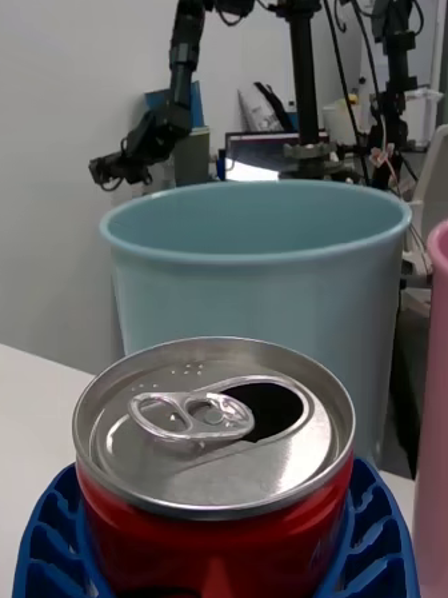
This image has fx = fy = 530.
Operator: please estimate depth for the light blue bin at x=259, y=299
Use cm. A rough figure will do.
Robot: 22 centimeters
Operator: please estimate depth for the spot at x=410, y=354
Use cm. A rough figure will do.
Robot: 222 centimeters
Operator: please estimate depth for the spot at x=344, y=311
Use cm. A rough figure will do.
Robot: 23 centimeters
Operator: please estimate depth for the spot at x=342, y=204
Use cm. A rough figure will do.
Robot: 33 centimeters
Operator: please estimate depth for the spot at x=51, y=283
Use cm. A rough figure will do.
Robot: 167 centimeters
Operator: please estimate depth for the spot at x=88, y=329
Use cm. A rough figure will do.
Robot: 185 centimeters
